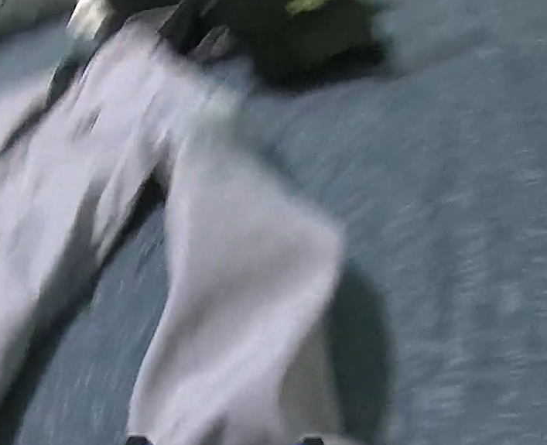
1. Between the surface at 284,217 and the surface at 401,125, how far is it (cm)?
21.8 centimetres.
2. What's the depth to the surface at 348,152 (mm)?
366 millimetres.
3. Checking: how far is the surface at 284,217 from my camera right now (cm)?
20.7 centimetres.
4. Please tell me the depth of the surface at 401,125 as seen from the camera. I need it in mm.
382 millimetres.
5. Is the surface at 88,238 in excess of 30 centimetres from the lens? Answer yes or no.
Yes.
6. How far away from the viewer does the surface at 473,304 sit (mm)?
229 millimetres.
